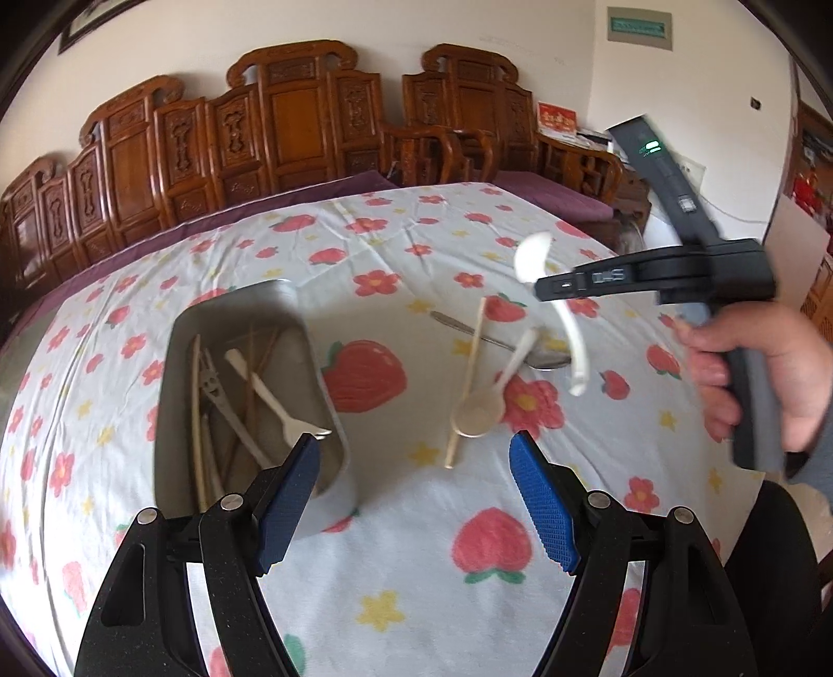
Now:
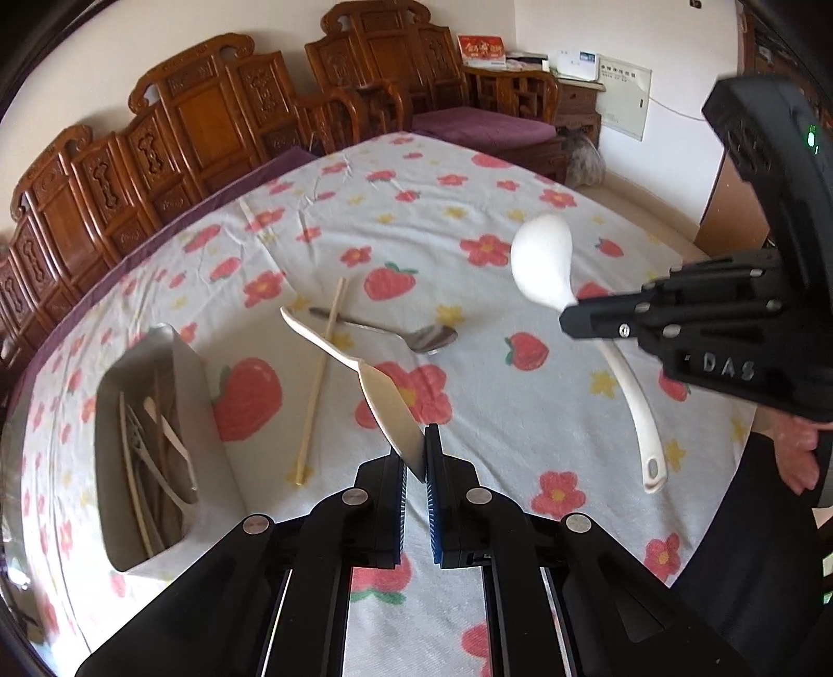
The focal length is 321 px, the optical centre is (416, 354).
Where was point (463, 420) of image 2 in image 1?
[573, 428]
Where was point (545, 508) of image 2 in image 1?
[633, 504]
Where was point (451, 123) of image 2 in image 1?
[522, 186]
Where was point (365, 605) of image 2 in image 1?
[487, 585]
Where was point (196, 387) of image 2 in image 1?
[312, 350]
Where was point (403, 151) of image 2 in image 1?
[495, 201]
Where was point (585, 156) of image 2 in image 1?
[630, 241]
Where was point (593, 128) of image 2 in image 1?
[642, 216]
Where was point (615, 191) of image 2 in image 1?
hidden
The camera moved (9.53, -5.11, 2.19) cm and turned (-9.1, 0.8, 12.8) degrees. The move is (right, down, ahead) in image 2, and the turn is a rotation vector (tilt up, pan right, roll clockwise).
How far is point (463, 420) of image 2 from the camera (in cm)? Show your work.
Match in image 1: (573, 428)
Lens distortion: too large to triangulate
Depth ≈ 21.1 cm
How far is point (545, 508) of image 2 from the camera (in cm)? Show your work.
Match in image 1: (633, 504)
Lens distortion: too large to triangulate
Depth ≈ 17.0 cm
